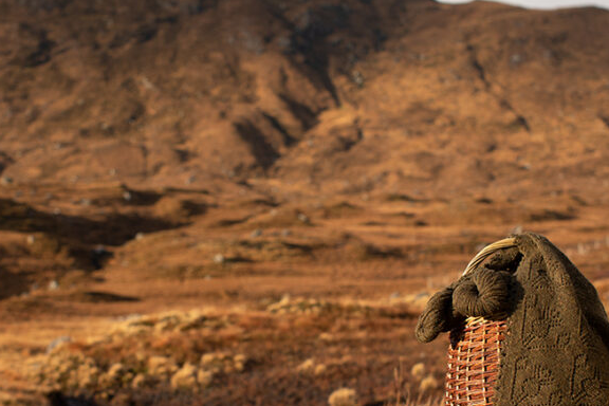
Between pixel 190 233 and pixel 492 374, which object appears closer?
pixel 492 374

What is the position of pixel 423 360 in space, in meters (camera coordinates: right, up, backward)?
(3.29, -4.34, -18.59)

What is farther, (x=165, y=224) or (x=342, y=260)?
(x=165, y=224)

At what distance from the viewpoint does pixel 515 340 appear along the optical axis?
339 cm

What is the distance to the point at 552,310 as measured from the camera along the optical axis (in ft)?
11.1

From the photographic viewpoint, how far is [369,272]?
167 ft

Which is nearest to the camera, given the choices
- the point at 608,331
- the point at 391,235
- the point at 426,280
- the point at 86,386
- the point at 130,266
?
the point at 608,331

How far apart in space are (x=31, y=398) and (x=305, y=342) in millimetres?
10451

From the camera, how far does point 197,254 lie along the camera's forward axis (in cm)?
5742

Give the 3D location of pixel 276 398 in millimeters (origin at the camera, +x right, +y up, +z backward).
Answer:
(-698, -4867, -16733)

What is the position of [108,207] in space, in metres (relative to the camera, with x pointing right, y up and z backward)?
(-21.73, -0.62, -76.28)

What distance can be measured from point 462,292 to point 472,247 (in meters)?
55.6

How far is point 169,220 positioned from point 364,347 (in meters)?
58.0

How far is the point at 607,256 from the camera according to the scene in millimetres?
45637

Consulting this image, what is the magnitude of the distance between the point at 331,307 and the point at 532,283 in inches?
1024

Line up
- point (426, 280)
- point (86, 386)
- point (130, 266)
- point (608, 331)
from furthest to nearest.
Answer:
point (130, 266), point (426, 280), point (86, 386), point (608, 331)

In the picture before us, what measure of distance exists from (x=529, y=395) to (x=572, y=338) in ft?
1.15

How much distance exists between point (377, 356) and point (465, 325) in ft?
55.2

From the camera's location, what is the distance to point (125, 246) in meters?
63.4

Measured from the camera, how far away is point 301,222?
7444 cm

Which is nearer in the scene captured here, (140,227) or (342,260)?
(342,260)

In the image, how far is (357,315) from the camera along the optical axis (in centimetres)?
2747

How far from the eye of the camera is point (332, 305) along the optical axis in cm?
2957
